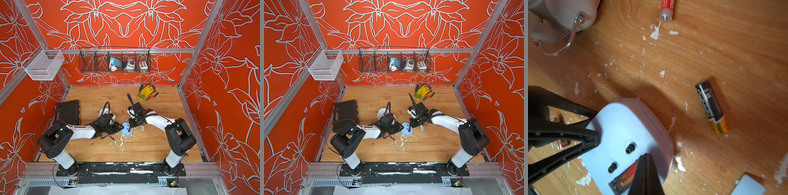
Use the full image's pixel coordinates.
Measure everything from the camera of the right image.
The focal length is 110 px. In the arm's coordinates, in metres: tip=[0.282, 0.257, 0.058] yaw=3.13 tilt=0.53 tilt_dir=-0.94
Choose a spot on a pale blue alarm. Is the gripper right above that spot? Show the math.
Pale blue alarm: pixel (628, 129)
Where the gripper would land: (649, 156)
Gap right in the image ~ -0.021 m
Gap up in the image ~ 0.021 m
Image right, in the arm's axes = (cos(yaw), sin(yaw)) = (cos(3.13), sin(3.13)) = (-1.000, 0.012)
Image up, in the arm's axes = (-sin(yaw), cos(yaw)) = (-0.012, -1.000)
Move = gap right * image right + gap up * image up = -0.021 * (-1.000, 0.012) + 0.021 * (-0.012, -1.000) = (0.021, -0.021) m
Goal = tip + move = (0.282, 0.257) + (0.021, -0.021) = (0.303, 0.236) m
Length of the move = sqrt(0.021**2 + (-0.021)**2) = 0.030 m
Lined up (within 0.02 m)? 0.030 >= 0.02, so no
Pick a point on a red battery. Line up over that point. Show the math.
Red battery: pixel (628, 176)
Where the gripper would land: (649, 156)
Gap right in the image ~ -0.021 m
Gap up in the image ~ -0.021 m
Image right, in the arm's axes = (cos(yaw), sin(yaw)) = (cos(3.13), sin(3.13)) = (-1.000, 0.012)
Image up, in the arm's axes = (-sin(yaw), cos(yaw)) = (-0.012, -1.000)
Move = gap right * image right + gap up * image up = -0.021 * (-1.000, 0.012) + (-0.021) * (-0.012, -1.000) = (0.021, 0.021) m
Goal = tip + move = (0.282, 0.257) + (0.021, 0.021) = (0.303, 0.278) m
Length of the move = sqrt(0.021**2 + 0.021**2) = 0.030 m
Lined up before moving (within 0.02 m)? 0.030 >= 0.02, so no
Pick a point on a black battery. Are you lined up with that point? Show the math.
Black battery: pixel (711, 106)
Where the gripper would land: (649, 156)
Gap right in the image ~ 0.054 m
Gap up in the image ~ 0.043 m
Image right, in the arm's axes = (cos(yaw), sin(yaw)) = (cos(3.13), sin(3.13)) = (-1.000, 0.012)
Image up, in the arm's axes = (-sin(yaw), cos(yaw)) = (-0.012, -1.000)
Move = gap right * image right + gap up * image up = 0.054 * (-1.000, 0.012) + 0.043 * (-0.012, -1.000) = (-0.055, -0.042) m
Goal = tip + move = (0.282, 0.257) + (-0.055, -0.042) = (0.227, 0.215) m
Length of the move = sqrt((-0.055)**2 + (-0.042)**2) = 0.069 m
Lined up (within 0.02 m)? 0.069 >= 0.02, so no
